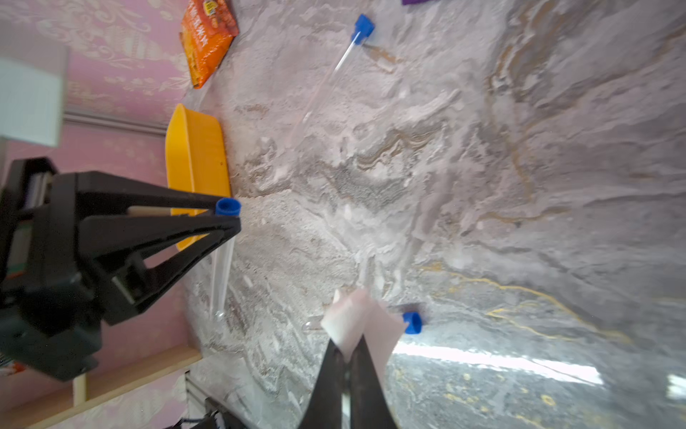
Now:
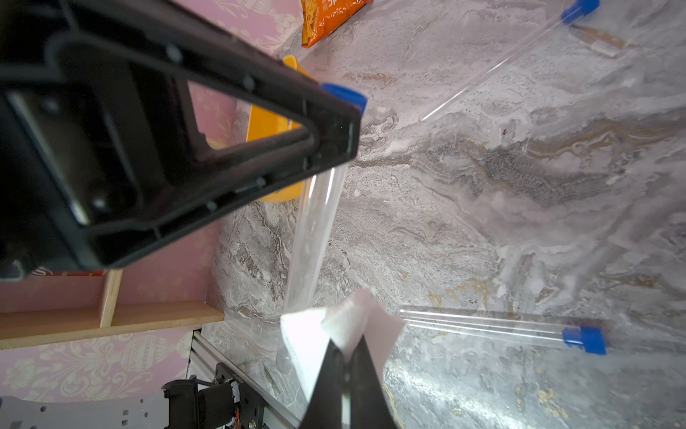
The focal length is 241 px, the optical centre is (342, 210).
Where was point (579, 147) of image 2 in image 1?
[384, 156]
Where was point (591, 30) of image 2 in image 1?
[375, 48]
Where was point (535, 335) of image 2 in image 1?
hidden
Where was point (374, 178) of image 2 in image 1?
[272, 205]
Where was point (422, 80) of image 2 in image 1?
[284, 108]
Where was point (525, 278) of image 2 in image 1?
[373, 277]
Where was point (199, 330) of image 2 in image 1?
[189, 372]
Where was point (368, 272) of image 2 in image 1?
[284, 292]
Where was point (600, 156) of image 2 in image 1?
[397, 162]
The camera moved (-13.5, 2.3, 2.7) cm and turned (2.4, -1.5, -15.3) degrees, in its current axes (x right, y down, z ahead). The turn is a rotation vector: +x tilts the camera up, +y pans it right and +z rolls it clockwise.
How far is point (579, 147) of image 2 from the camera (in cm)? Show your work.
In image 1: (384, 156)
Lens distortion: small
Corrected for the turn = (384, 156) rotated by (-2.4, 1.5, 15.3) degrees = (402, 180)
Disparity in x = 402 - 579 = -177 px
Pixels from centre = 402 - 342 = 60 px
Depth = (focal length · move right - pixels from centre · move ahead) / disparity = (241 · (-13.5) - 60 · 2.7) / (-177) = (-3253.5 - 162) / (-177) = -3415.5 / (-177) = 19.3 cm
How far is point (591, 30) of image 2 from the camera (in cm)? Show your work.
In image 1: (375, 48)
Lens distortion: small, but non-square pixels can throw off triangulation
Depth by eye ≈ 19.8 cm
